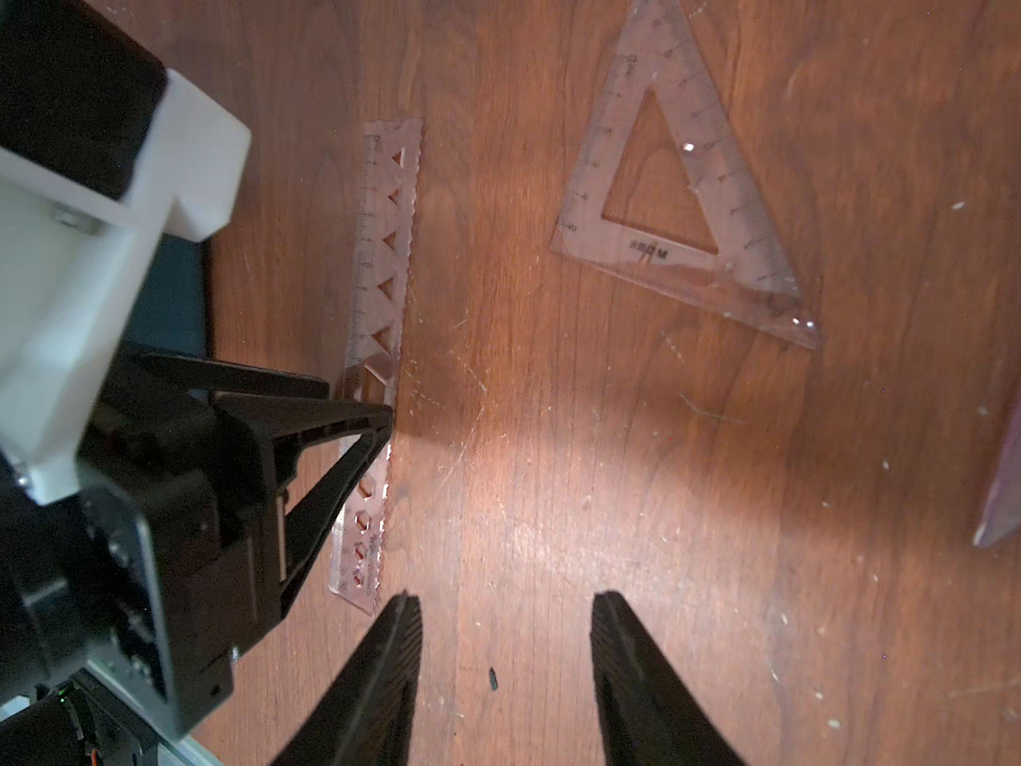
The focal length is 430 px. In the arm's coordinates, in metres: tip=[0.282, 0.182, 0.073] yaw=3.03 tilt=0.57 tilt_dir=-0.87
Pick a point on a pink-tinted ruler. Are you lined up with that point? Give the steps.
Pink-tinted ruler: pixel (390, 139)
Spot straight below the gripper: (591, 518)
Error right in the image ≈ -0.086 m
Error up in the image ≈ 0.134 m
Image right, in the arm's axes = (cos(yaw), sin(yaw)) = (cos(3.03), sin(3.03)) = (-0.994, 0.111)
Image up, in the arm's axes = (-sin(yaw), cos(yaw)) = (-0.111, -0.994)
Move = error right · image right + error up · image up = -0.086 · (-0.994, 0.111) + 0.134 · (-0.111, -0.994) = (0.071, -0.143) m
New position = tip + move = (0.282, 0.182) + (0.071, -0.143) = (0.353, 0.039) m
Length of the move = √(0.071² + (-0.143)²) = 0.160 m
Lined up (within 0.02 m)? 0.160 ≥ 0.02, so no
